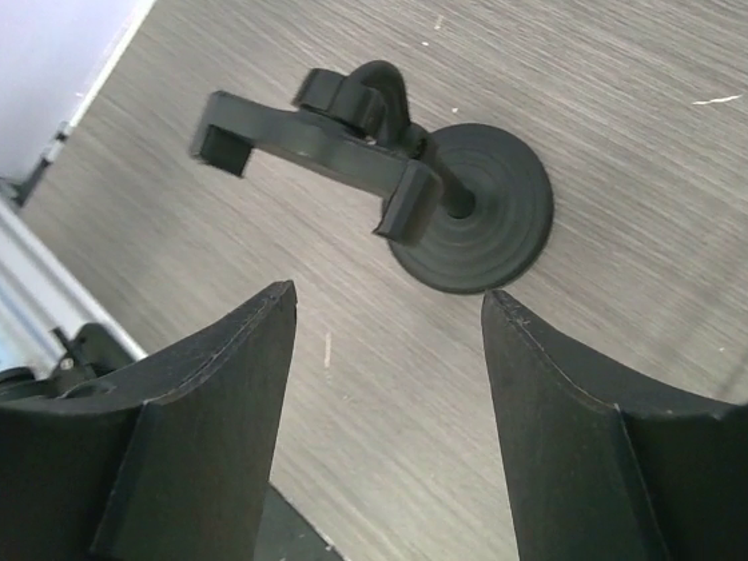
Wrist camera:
**Question:** Determine whether the black round-footed phone stand at pixel (464, 190) is within 0.089 m of the end-effector fingertips. Return a boolean.
**Answer:** False

